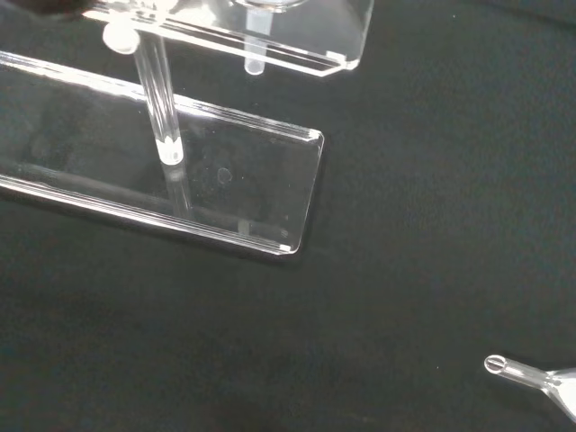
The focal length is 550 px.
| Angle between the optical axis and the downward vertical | 23 degrees |
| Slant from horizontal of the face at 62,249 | 0 degrees |
